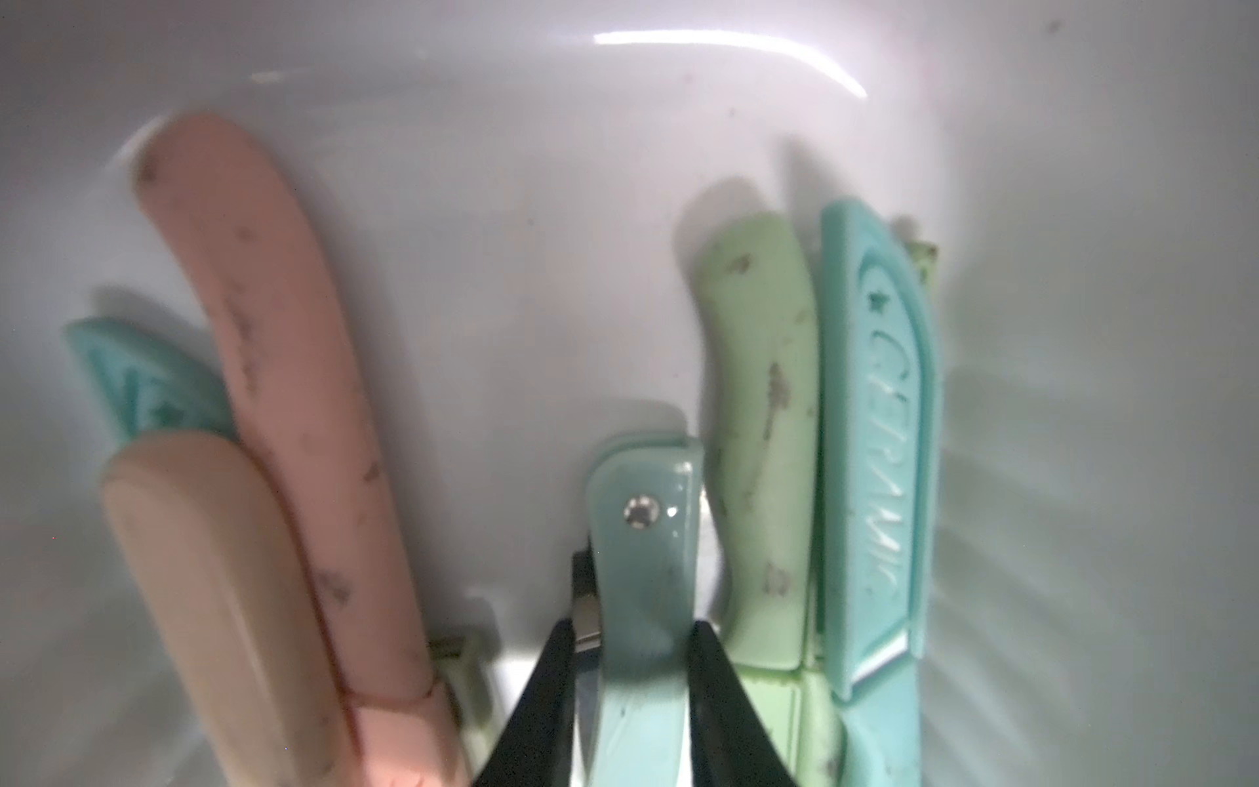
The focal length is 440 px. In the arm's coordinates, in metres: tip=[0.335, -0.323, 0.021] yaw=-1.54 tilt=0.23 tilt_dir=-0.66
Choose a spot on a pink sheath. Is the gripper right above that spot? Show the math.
Pink sheath: pixel (216, 198)
Spot straight below the gripper: (629, 642)
Gap right in the image ≈ -0.054 m
Gap up in the image ≈ 0.083 m
Image right, in the arm's axes = (cos(yaw), sin(yaw)) = (cos(-1.54), sin(-1.54)) = (0.031, -1.000)
Image up, in the arm's axes = (-sin(yaw), cos(yaw)) = (1.000, 0.031)
Move = gap right × image right + gap up × image up = -0.054 × (0.031, -1.000) + 0.083 × (1.000, 0.031) = (0.081, 0.057) m
Goal = tip + move = (0.335, -0.323) + (0.081, 0.057) = (0.416, -0.266) m
Distance to move = √(0.081² + 0.057²) = 0.099 m
Lined up (within 0.02 m)? 0.099 ≥ 0.02, so no
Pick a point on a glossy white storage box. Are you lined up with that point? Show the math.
Glossy white storage box: pixel (518, 168)
Spot straight below the gripper: (629, 642)
Gap right in the image ≈ -0.017 m
Gap up in the image ≈ 0.088 m
Image right, in the arm's axes = (cos(yaw), sin(yaw)) = (cos(-1.54), sin(-1.54)) = (0.031, -1.000)
Image up, in the arm's axes = (-sin(yaw), cos(yaw)) = (1.000, 0.031)
Move = gap right × image right + gap up × image up = -0.017 × (0.031, -1.000) + 0.088 × (1.000, 0.031) = (0.087, 0.020) m
Goal = tip + move = (0.335, -0.323) + (0.087, 0.020) = (0.422, -0.303) m
Distance to move = √(0.087² + 0.020²) = 0.089 m
Lined up (within 0.02 m)? 0.089 ≥ 0.02, so no
